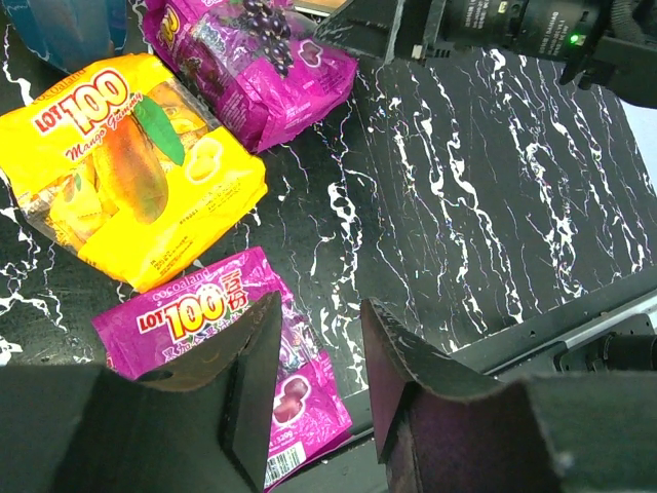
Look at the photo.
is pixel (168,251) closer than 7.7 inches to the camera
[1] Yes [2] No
2
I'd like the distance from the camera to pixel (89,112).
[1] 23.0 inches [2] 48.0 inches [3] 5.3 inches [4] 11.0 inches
4
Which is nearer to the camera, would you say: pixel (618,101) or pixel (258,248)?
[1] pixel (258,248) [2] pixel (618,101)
1
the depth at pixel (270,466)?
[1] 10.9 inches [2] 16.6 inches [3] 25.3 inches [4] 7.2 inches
1
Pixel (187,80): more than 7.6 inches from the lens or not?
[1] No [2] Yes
2
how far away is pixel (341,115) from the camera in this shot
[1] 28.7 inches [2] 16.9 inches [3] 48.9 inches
2
